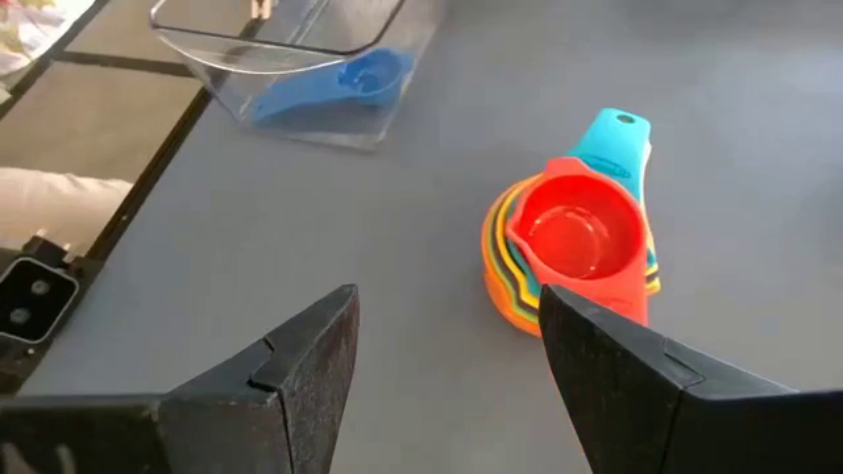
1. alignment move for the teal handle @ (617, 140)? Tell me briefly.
Needs 9.5 cm to the right and 2.5 cm up to point at the teal handle @ (617, 140).
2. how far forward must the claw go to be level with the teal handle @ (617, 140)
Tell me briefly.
13.9 cm in the pointing direction.
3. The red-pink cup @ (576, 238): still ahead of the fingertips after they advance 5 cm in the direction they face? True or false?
True
